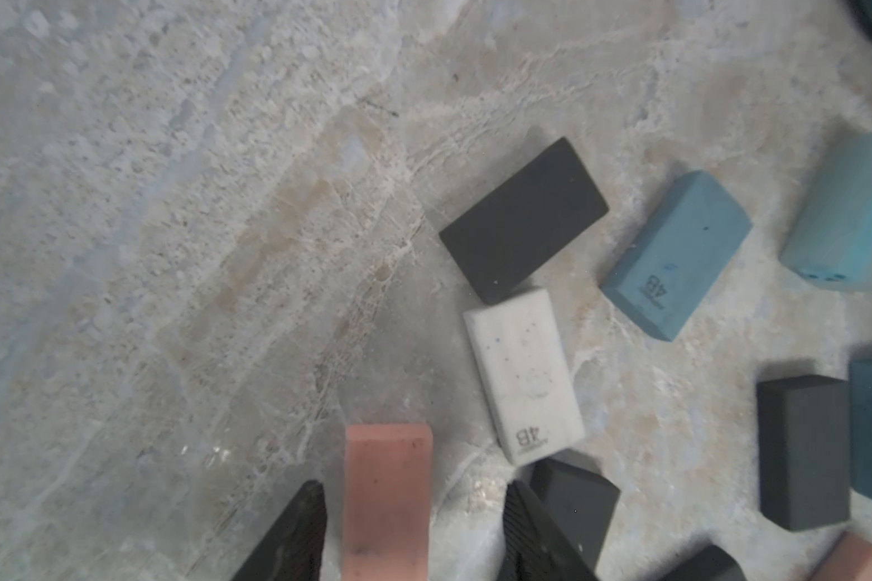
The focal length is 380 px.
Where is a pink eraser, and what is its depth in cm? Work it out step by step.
Pixel: (388, 511)
Edge pixels: (343, 511), (430, 514)
Span in the image = √((430 - 343)² + (514 - 511)²) = 87 px
True span ≈ 2.4 cm
Depth = focal length · true span / span in the image = 380 · 2.4 / 87 = 10.5 cm
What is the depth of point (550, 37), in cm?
11.4
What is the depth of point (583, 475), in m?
0.113
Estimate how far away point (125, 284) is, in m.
0.103
